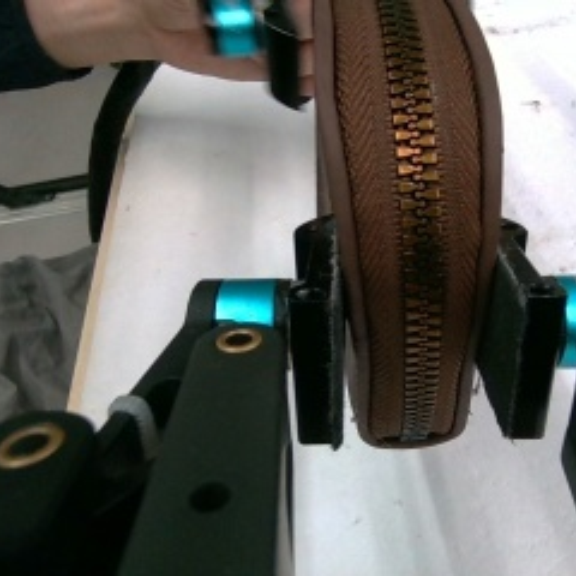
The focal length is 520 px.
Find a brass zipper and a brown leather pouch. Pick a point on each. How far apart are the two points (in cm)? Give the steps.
Brass zipper: pixel (416, 186), depth: about 8.5 cm
Brown leather pouch: pixel (404, 75), depth: about 8.4 cm
Difference in the image plane: about 1.8 cm
Depth difference = 8.5 - 8.4 = 0.1 cm
Distance = sqrt(difference in the image plane^2 + depth difference^2) = sqrt(1.8^2 + 0.1^2) = 1.8 cm
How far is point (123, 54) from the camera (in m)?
0.299
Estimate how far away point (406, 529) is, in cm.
15.9
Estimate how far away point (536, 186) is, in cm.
26.7
